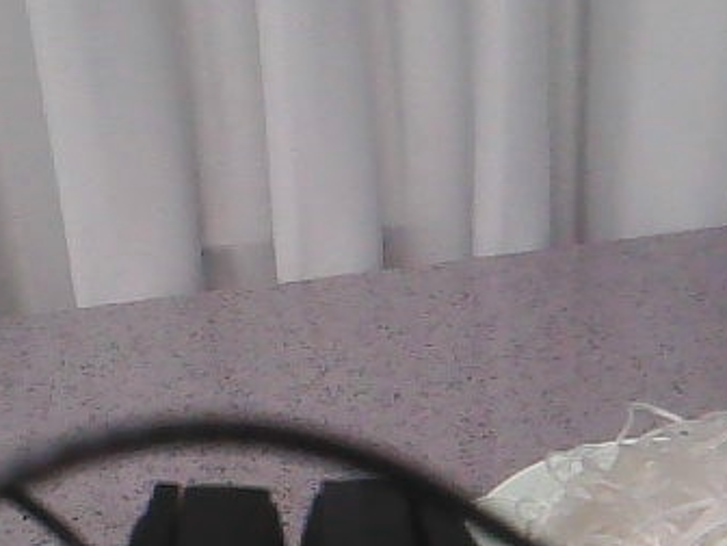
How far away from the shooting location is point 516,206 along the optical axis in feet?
2.268

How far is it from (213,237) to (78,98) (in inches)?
5.52

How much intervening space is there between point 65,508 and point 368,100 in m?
0.327

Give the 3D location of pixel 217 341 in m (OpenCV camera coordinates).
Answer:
(-0.085, 0.039, 0.609)

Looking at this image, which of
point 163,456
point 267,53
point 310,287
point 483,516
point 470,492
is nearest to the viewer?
point 483,516

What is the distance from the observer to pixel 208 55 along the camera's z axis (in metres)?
0.661

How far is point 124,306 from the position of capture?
667 mm

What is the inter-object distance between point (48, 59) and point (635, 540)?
0.436 meters

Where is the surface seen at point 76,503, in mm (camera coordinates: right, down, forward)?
(-129, 104, 469)

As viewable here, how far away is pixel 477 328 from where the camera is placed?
1.975 feet

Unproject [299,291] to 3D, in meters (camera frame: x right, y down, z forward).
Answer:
(-0.040, 0.012, 0.667)

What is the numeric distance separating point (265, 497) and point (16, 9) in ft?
1.889

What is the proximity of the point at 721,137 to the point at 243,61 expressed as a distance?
30.3 cm

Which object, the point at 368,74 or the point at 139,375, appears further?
the point at 368,74

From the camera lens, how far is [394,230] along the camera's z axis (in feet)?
2.387

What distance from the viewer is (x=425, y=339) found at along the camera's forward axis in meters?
0.592

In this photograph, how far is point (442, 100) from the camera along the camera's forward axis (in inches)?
26.90

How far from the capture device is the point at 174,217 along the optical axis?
0.673 m

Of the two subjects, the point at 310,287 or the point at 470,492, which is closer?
the point at 470,492

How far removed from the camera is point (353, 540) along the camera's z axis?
106mm

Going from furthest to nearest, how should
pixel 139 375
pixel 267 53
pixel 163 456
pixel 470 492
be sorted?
pixel 267 53, pixel 139 375, pixel 163 456, pixel 470 492

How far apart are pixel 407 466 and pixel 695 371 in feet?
0.530

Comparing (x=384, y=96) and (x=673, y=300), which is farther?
(x=384, y=96)
